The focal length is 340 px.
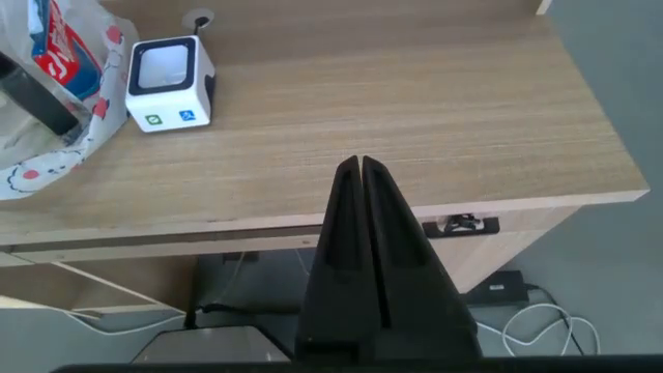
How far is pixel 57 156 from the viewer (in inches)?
16.12

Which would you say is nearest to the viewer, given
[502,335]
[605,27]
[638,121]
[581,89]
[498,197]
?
[498,197]

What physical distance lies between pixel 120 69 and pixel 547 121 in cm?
57.4

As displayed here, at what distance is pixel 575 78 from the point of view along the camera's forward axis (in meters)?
0.475

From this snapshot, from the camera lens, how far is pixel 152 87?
42.0 cm

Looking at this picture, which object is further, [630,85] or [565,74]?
[630,85]

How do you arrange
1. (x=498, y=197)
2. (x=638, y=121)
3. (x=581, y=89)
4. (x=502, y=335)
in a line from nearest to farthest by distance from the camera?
(x=498, y=197)
(x=581, y=89)
(x=502, y=335)
(x=638, y=121)

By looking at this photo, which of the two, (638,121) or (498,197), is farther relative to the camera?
(638,121)

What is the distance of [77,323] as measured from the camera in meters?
1.035

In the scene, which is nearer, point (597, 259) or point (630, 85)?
point (597, 259)

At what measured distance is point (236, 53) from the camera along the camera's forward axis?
0.519 meters

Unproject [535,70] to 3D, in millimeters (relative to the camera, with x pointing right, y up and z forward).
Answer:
(290, 163, 481)

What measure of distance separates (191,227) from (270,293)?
27.77 inches

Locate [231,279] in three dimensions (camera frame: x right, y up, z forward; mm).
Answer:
(-313, -296, 1066)

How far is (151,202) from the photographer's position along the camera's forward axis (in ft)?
1.324

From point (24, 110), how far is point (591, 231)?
1506 mm

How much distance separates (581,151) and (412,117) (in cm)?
21.1

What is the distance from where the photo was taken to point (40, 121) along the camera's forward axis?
45.4cm

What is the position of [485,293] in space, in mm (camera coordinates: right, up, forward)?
(477, -336, 1047)

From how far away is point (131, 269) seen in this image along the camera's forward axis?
79.1 centimetres

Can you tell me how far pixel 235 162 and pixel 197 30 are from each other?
0.893 ft

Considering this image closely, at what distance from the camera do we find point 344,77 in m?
0.487

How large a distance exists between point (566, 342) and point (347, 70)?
3.461ft
